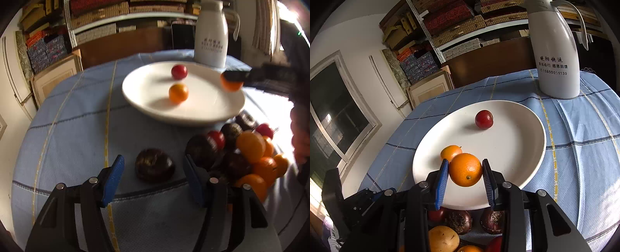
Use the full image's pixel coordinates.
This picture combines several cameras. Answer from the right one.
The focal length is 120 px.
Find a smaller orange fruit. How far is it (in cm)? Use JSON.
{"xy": [450, 152], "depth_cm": 20.4}
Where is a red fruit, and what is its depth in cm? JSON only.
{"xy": [484, 119], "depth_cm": 24.2}
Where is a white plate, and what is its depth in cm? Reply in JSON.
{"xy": [533, 155], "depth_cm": 15.2}
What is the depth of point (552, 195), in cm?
11.3
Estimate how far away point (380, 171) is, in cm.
32.5
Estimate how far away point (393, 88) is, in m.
1.218
